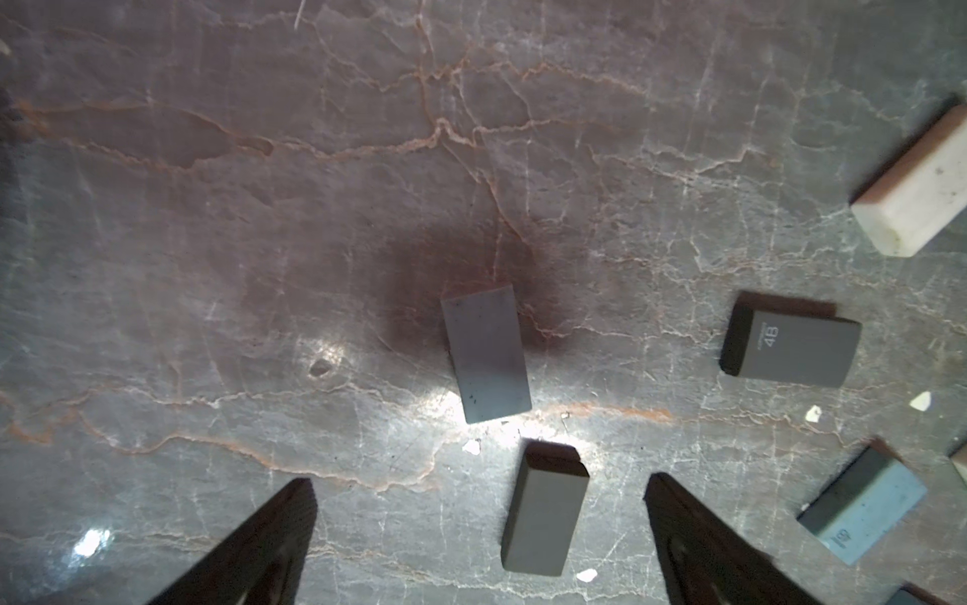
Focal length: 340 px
- Looking at the dark grey eraser near <544, 516>, how wide is it (inches)? Round it. Just the number.
= 1
